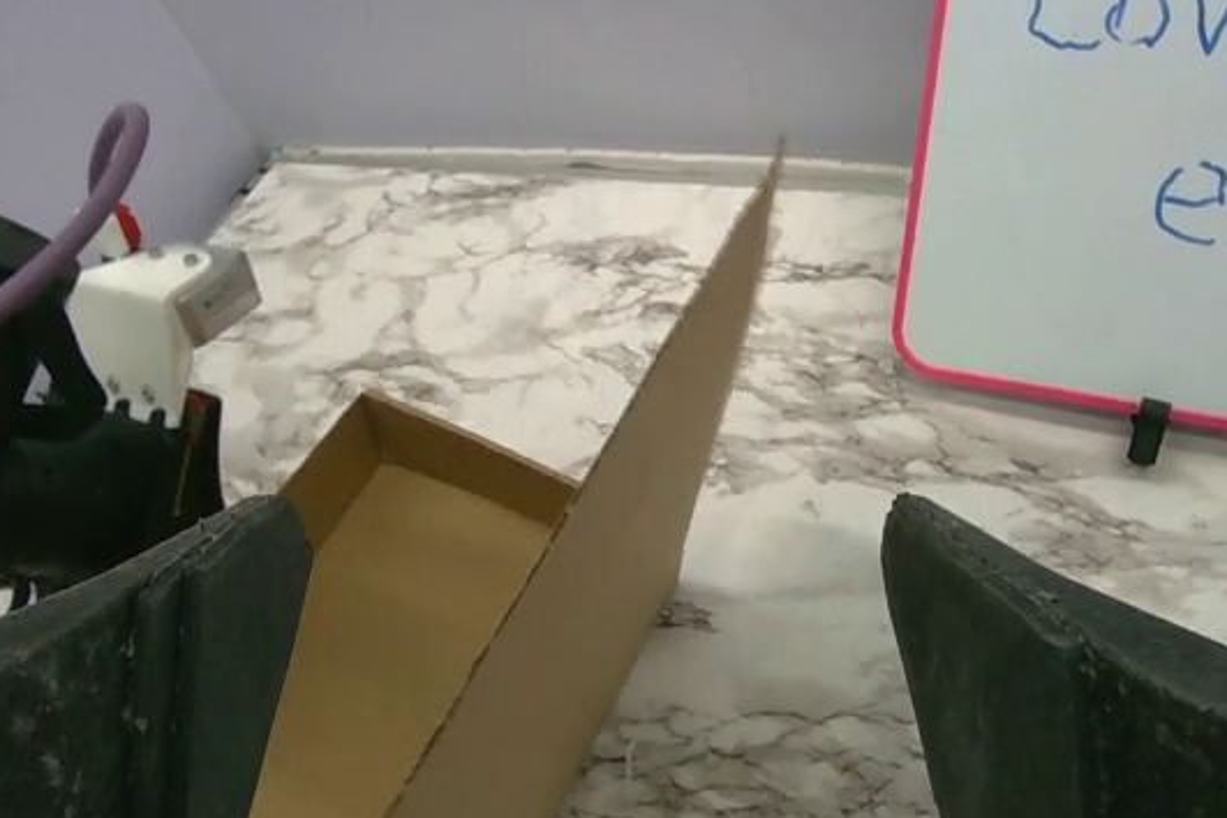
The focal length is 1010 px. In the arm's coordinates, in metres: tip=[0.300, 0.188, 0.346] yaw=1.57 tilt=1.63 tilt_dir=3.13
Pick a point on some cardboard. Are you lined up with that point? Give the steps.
Cardboard: pixel (493, 569)
Going straight down, the gripper lands: below the image
Gap right in the image: about -0.153 m
Gap up in the image: about 0.209 m
Image right, in the arm's axes = (cos(yaw), sin(yaw)) = (cos(1.57), sin(1.57)) = (0.001, 1.000)
Image up, in the arm's axes = (-sin(yaw), cos(yaw)) = (-1.000, 0.001)
Move = gap right * image right + gap up * image up = -0.153 * (0.001, 1.000) + 0.209 * (-1.000, 0.001) = (-0.209, -0.153) m
Goal = tip + move = (0.300, 0.188) + (-0.209, -0.153) = (0.091, 0.035) m
Length of the move = sqrt((-0.209)^2 + (-0.153)^2) = 0.259 m
Lined up (within 0.02 m)? 0.259 >= 0.02, so no
